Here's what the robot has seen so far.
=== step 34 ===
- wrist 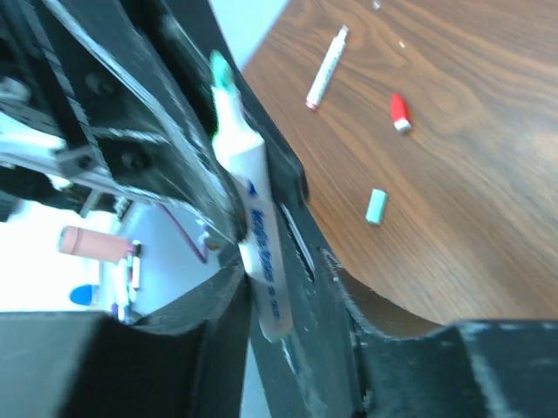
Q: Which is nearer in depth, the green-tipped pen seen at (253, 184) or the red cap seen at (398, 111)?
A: The nearer one is the green-tipped pen.
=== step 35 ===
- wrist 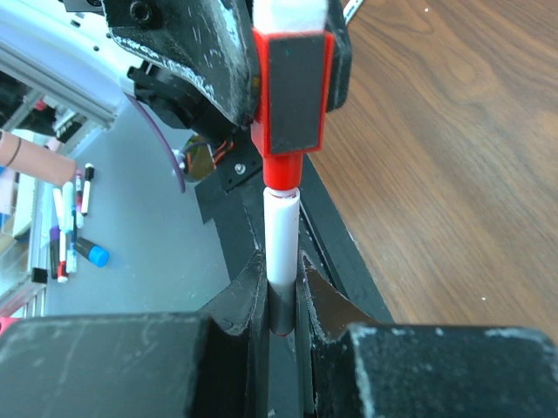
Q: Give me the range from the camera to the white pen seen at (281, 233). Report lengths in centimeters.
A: 9.2 cm from the camera.
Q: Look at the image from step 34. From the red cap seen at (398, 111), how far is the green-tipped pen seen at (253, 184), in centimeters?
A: It comes to 28.1 cm.
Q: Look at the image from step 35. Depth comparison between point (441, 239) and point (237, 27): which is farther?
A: I think point (441, 239).
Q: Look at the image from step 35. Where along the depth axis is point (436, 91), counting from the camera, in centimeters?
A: Its depth is about 33.7 cm.
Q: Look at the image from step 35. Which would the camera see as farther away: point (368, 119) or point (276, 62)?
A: Point (368, 119).
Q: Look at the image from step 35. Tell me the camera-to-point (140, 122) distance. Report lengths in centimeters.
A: Looks like 63.1 cm.
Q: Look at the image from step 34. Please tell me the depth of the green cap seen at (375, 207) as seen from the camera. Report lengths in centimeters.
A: The depth is 32.3 cm.
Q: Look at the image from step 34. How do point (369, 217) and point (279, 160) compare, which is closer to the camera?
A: That would be point (279, 160).
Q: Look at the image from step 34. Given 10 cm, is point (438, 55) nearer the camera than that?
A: no
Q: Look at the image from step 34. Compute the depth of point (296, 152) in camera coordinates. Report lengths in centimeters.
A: I'd say 44.5 cm.
